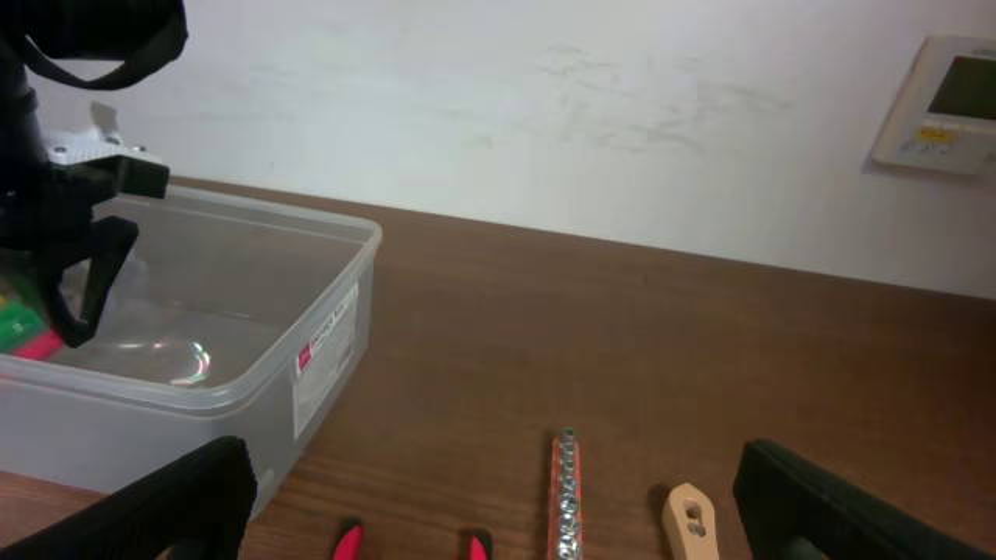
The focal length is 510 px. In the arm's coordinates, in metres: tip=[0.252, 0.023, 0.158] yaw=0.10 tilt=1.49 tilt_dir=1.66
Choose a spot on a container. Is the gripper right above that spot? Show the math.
Container: at (223, 352)
Where the gripper would land: below the image
Error right in the image: about -0.181 m
Error up in the image: about 0.226 m
Image right, in the arm's axes = (cos(yaw), sin(yaw)) = (cos(0.10), sin(0.10)) = (0.995, 0.100)
Image up, in the arm's axes = (-sin(yaw), cos(yaw)) = (-0.100, 0.995)
Move = error right * image right + error up * image up = -0.181 * (0.995, 0.100) + 0.226 * (-0.100, 0.995) = (-0.203, 0.207) m
New position = tip + move = (0.252, 0.023) + (-0.203, 0.207) = (0.049, 0.230) m
Length of the move = sqrt((-0.203)^2 + 0.207^2) = 0.290 m
Lined up (within 0.02 m)? 0.290 >= 0.02, so no
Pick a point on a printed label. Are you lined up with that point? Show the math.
Printed label: at (322, 357)
Where the gripper would land: below the image
Error right in the image: about -0.085 m
Error up in the image: about 0.156 m
Image right, in the arm's axes = (cos(yaw), sin(yaw)) = (cos(0.10), sin(0.10)) = (0.995, 0.100)
Image up, in the arm's axes = (-sin(yaw), cos(yaw)) = (-0.100, 0.995)
Move = error right * image right + error up * image up = -0.085 * (0.995, 0.100) + 0.156 * (-0.100, 0.995) = (-0.100, 0.147) m
New position = tip + move = (0.252, 0.023) + (-0.100, 0.147) = (0.152, 0.170) m
Length of the move = sqrt((-0.100)^2 + 0.147^2) = 0.178 m
Lined up (within 0.02 m)? 0.178 >= 0.02, so no
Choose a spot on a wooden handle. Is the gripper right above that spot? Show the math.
Wooden handle: at (690, 512)
Where the gripper would land: below the image
Error right in the image: about 0.128 m
Error up in the image: about 0.118 m
Image right, in the arm's axes = (cos(yaw), sin(yaw)) = (cos(0.10), sin(0.10)) = (0.995, 0.100)
Image up, in the arm's axes = (-sin(yaw), cos(yaw)) = (-0.100, 0.995)
Move = error right * image right + error up * image up = 0.128 * (0.995, 0.100) + 0.118 * (-0.100, 0.995) = (0.116, 0.130) m
New position = tip + move = (0.252, 0.023) + (0.116, 0.130) = (0.368, 0.153) m
Length of the move = sqrt(0.116^2 + 0.130^2) = 0.174 m
Lined up (within 0.02 m)? 0.174 >= 0.02, so no
